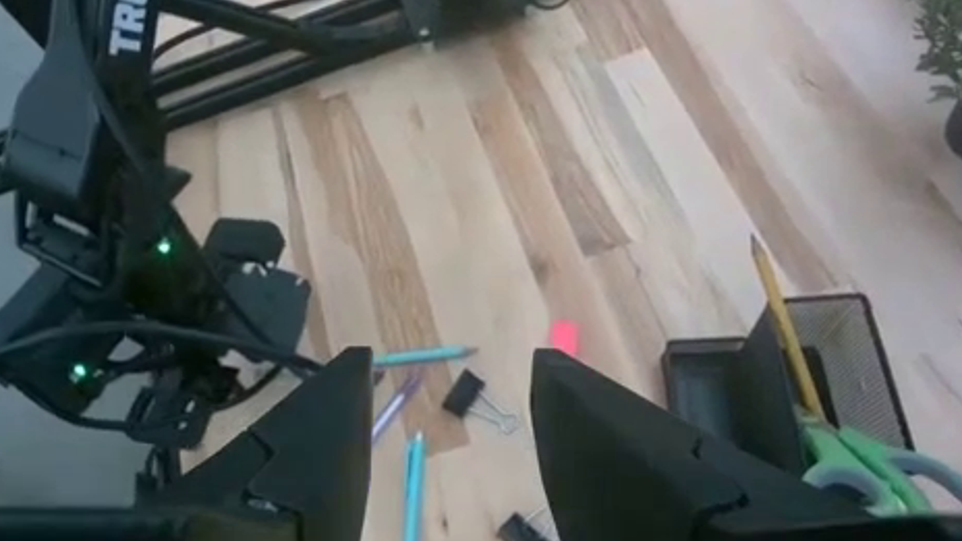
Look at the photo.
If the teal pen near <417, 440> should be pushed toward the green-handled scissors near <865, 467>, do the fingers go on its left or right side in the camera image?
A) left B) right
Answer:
A
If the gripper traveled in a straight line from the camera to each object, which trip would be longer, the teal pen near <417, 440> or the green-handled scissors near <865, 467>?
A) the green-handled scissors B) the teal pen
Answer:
B
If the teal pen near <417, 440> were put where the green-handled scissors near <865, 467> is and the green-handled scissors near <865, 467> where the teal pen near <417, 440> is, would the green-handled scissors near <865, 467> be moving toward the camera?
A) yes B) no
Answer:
B
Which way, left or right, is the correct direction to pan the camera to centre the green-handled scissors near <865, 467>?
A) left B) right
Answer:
B
